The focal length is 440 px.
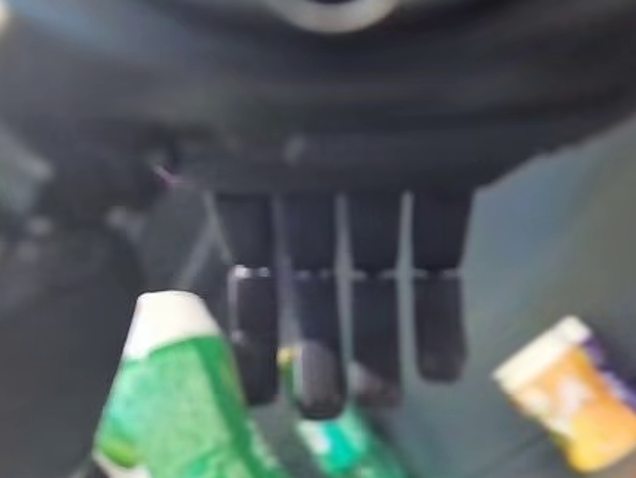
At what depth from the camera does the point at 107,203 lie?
2.53 inches

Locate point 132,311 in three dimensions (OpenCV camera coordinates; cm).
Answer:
(-2.7, 1.1, 6.7)

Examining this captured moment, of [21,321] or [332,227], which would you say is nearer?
[21,321]

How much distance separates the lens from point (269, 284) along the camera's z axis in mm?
121

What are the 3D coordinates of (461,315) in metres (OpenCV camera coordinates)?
(0.037, 0.020, 0.111)

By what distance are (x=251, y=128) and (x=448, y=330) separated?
2.95 inches

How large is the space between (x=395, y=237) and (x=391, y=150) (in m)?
0.051

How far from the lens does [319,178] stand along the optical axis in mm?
75

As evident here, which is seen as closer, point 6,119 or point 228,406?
point 6,119

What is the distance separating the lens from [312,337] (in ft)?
0.376

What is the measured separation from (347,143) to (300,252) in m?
0.055

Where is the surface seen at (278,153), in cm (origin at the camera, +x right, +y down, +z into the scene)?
(-0.6, -1.2, 6.7)

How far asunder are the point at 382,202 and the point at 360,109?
0.174ft

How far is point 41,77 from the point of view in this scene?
52 mm

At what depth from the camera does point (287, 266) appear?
120mm

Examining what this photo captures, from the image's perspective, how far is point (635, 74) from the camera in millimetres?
51

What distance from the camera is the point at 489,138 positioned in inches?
2.41

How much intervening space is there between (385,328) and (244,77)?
8.4 cm

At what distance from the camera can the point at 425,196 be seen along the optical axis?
0.100 meters

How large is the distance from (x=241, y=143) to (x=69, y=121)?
0.064 feet
